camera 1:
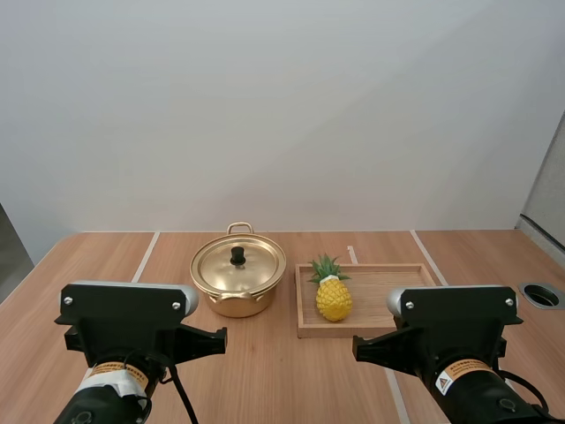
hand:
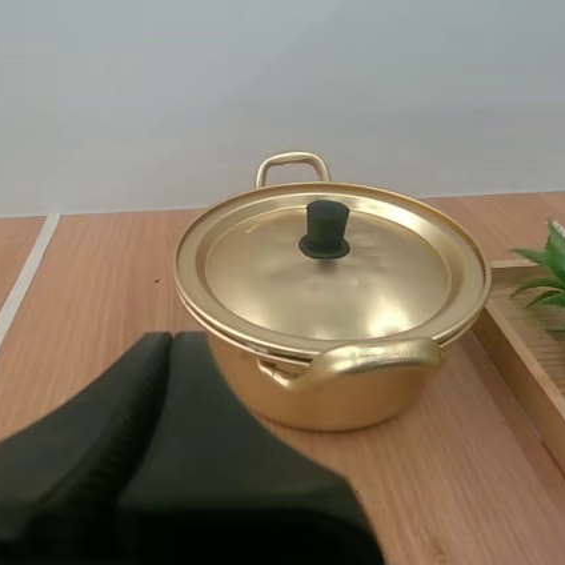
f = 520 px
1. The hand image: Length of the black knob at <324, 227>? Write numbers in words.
three centimetres
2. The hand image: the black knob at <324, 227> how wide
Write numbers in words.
two centimetres
